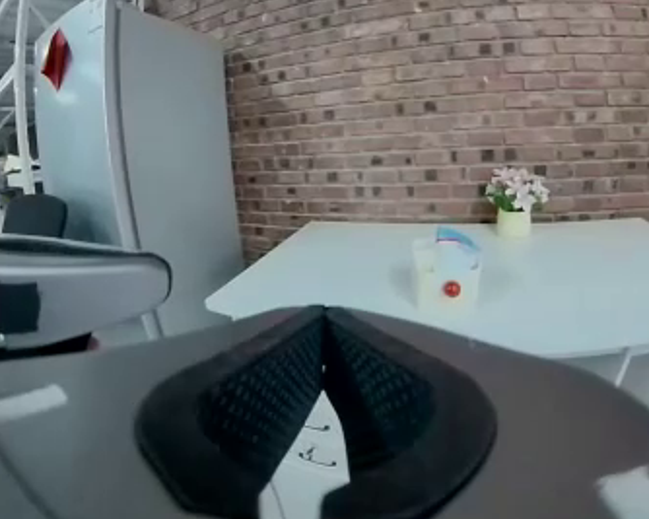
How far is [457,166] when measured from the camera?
87.2 centimetres

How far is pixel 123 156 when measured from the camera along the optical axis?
64.2cm

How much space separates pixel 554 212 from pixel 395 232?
1.788 feet

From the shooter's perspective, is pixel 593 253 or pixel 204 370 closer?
pixel 204 370

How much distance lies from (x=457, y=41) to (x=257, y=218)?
1012 millimetres

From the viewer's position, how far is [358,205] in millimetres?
1045

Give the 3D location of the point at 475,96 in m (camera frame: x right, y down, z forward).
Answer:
(0.483, -0.484, 0.756)

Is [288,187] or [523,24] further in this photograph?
[288,187]

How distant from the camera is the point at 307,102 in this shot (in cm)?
94.1

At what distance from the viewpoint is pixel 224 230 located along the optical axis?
110.0 cm

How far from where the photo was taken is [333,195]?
3.487 feet

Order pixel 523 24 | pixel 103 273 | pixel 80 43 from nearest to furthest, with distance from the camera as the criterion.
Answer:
pixel 103 273, pixel 80 43, pixel 523 24

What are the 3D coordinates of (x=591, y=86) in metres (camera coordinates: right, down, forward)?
(0.852, -0.468, 0.612)

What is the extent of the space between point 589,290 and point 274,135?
1068 millimetres

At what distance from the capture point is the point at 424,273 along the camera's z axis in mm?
526

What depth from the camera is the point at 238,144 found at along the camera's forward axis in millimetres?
1111

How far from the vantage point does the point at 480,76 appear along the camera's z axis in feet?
2.371

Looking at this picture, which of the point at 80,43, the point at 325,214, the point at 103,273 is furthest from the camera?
the point at 325,214

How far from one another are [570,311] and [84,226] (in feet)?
3.952

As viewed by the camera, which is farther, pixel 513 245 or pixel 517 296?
pixel 513 245

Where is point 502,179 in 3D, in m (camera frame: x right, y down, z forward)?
(0.524, -0.207, 0.762)

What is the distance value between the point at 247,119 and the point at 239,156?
159 millimetres

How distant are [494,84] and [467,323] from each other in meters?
0.728
